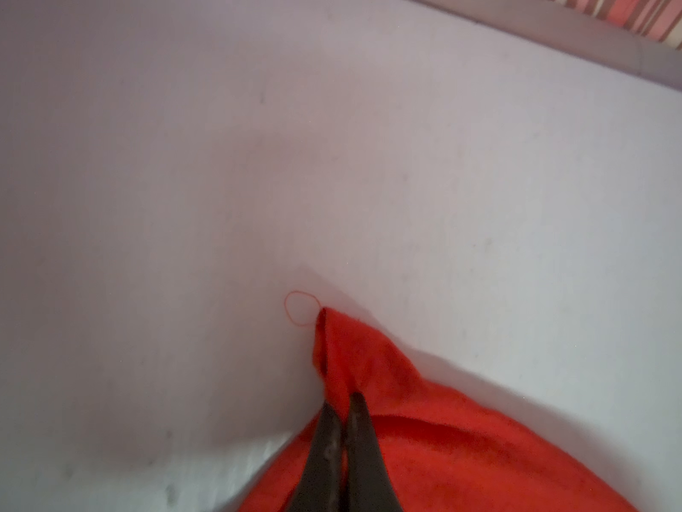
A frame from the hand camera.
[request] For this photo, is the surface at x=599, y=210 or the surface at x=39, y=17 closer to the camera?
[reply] That's the surface at x=39, y=17.
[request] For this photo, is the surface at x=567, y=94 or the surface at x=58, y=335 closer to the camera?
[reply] That's the surface at x=58, y=335.
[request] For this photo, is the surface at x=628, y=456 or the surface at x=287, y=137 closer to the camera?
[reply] That's the surface at x=287, y=137.
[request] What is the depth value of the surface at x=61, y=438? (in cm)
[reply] The surface at x=61, y=438 sits about 8.1 cm away.
